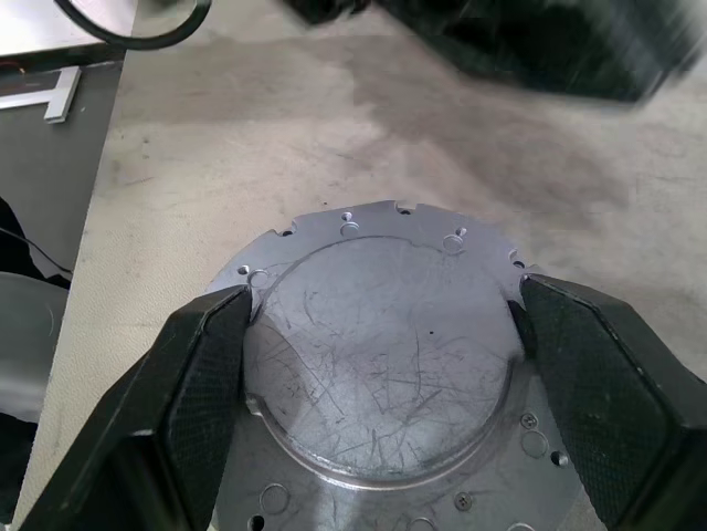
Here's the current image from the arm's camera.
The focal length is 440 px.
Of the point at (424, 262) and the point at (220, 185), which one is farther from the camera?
point at (220, 185)
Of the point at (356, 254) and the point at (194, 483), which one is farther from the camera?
point at (356, 254)
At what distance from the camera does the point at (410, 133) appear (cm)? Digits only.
19.3
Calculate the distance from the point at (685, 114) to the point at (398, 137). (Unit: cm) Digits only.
12.3
